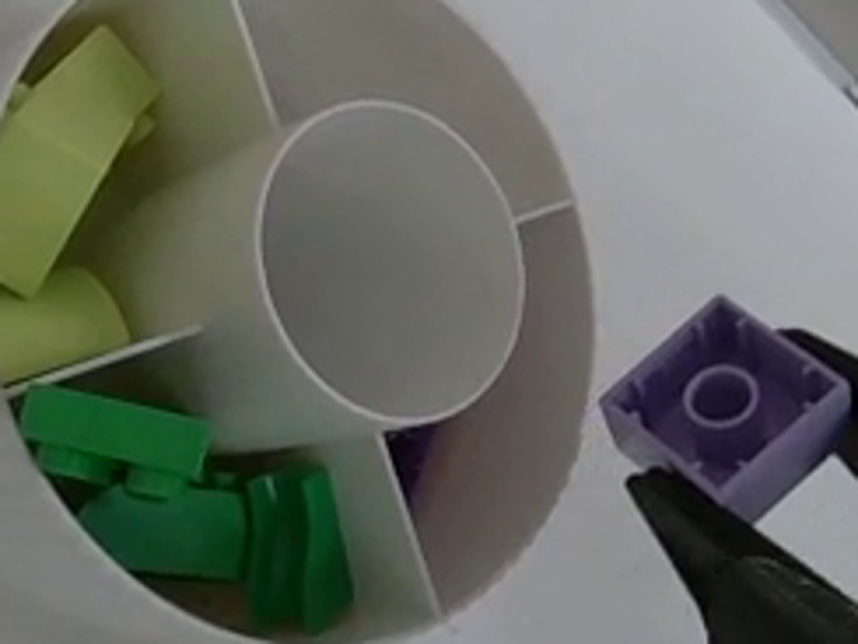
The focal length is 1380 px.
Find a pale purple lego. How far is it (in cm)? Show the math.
Pixel: (730, 404)
Endpoints: (653, 359), (809, 471)
Size in the image = √((809 − 653)² + (471 − 359)²) = 192 px
Real size ≈ 3.5 cm
Distance = focal length × real size ÷ size in the image = 1380 × 3.5 ÷ 192 = 25.2 cm
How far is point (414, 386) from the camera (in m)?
0.277
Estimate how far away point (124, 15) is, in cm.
28.4
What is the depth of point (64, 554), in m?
0.253
